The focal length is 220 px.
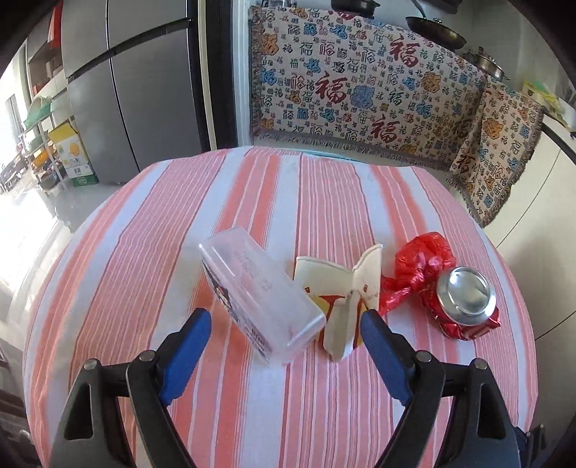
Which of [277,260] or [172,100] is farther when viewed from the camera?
[172,100]

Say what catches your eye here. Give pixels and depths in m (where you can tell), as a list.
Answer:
- striped table (144, 252): 0.190 m
- clear plastic box (259, 292)

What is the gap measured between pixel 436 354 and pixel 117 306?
288 mm

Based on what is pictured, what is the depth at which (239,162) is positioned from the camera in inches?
11.25

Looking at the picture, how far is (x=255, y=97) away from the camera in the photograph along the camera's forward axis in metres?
0.71

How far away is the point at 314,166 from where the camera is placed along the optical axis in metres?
0.29

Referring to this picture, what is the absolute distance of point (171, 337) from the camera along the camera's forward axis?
82 mm

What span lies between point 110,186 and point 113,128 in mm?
441

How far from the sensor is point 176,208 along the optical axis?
22.8 cm

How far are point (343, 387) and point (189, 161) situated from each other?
1.078 ft

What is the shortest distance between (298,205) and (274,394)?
7.29 inches

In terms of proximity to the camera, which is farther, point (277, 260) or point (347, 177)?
point (347, 177)

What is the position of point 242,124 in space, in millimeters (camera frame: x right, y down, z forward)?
(-171, -487, 767)

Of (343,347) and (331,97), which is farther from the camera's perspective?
(331,97)

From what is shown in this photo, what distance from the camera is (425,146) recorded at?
74.8 cm

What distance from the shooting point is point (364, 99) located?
65.2 centimetres

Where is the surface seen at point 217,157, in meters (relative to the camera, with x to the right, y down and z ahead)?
(-0.099, -0.131, 0.293)

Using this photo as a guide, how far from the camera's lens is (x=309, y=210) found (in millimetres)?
234
